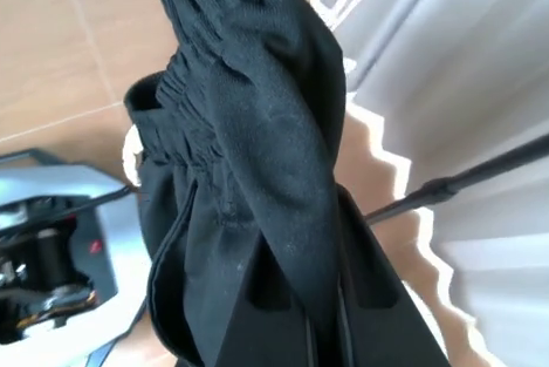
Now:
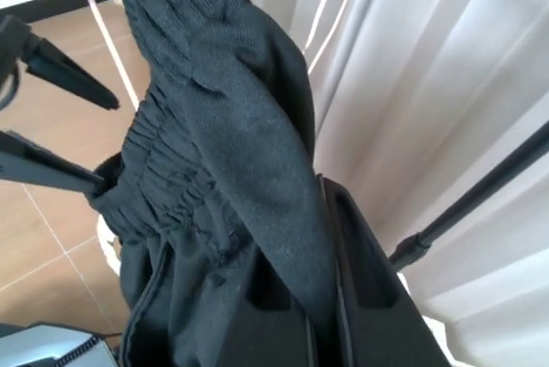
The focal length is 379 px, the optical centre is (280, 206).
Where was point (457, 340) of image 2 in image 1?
[459, 287]
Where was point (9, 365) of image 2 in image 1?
[54, 191]
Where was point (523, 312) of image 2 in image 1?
[532, 282]
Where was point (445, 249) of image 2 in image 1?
[479, 200]
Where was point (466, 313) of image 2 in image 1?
[476, 267]
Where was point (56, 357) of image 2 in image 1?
[92, 196]
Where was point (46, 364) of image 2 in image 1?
[83, 199]
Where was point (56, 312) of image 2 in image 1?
[99, 157]
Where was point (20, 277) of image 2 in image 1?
[72, 116]
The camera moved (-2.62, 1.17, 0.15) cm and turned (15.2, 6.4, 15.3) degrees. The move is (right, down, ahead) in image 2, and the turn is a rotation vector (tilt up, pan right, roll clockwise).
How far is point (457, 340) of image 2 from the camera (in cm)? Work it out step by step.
Match in image 1: (459, 287)
Lens distortion: small
With the camera's turn undone = (459, 287) rotated by (-15.2, -6.4, -15.3) degrees = (450, 344)
Parallax in x = 450 − 457 = -7 px, too small to triangulate
Depth by eye ≈ 124.8 cm
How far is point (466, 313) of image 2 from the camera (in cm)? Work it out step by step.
Match in image 1: (476, 267)
Lens distortion: small
With the camera's turn undone = (476, 267) rotated by (-15.2, -6.4, -15.3) degrees = (458, 319)
Parallax in x = 458 − 466 = -8 px, too small to triangulate
Depth by eye ≈ 114.1 cm
